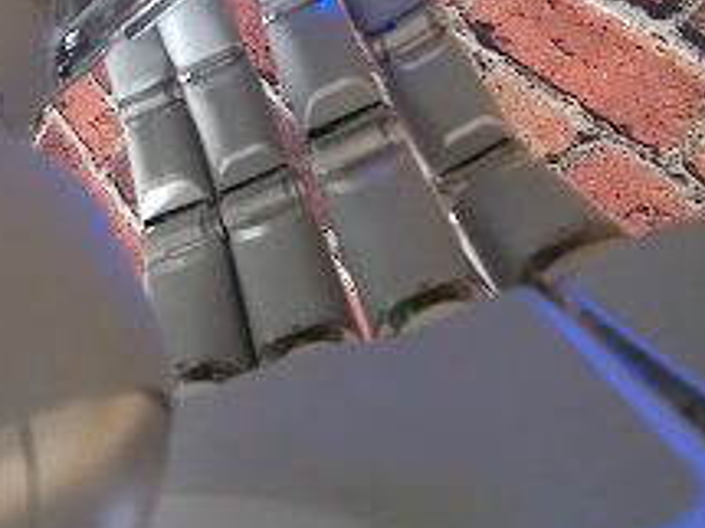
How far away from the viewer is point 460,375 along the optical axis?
0.073 meters

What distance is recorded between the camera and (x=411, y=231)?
0.118 meters

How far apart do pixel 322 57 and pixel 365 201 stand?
26 mm

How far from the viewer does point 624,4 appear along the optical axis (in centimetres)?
57.0

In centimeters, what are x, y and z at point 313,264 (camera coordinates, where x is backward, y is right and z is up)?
(-12.4, -0.7, 0.0)

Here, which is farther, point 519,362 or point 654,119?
point 654,119

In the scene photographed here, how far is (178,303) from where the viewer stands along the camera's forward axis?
0.123 metres

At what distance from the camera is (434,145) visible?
126 millimetres

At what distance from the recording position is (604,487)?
0.063 m

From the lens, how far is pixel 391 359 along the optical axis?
0.076 metres

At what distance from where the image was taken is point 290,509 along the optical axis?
63mm

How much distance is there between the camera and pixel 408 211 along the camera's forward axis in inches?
4.70

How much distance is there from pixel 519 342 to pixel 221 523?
0.104ft

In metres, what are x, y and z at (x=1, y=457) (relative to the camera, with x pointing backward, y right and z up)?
(-0.043, -0.022, -0.011)

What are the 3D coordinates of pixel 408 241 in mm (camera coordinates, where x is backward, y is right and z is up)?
(-117, 7, 4)

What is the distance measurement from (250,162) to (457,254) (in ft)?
0.133

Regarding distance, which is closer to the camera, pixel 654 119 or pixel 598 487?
pixel 598 487

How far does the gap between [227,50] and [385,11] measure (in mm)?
31
